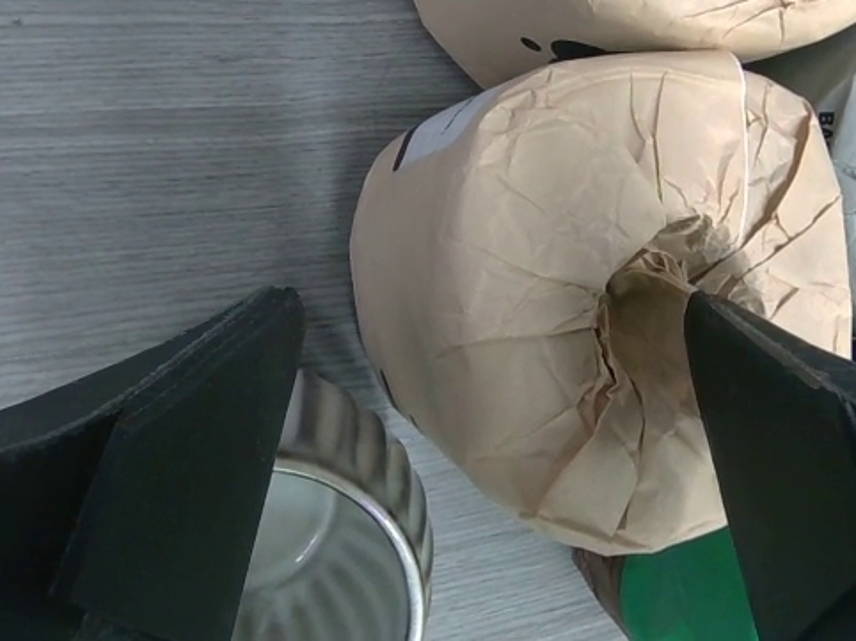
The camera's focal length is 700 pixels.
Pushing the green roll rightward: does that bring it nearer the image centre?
no

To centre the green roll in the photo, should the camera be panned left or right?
right

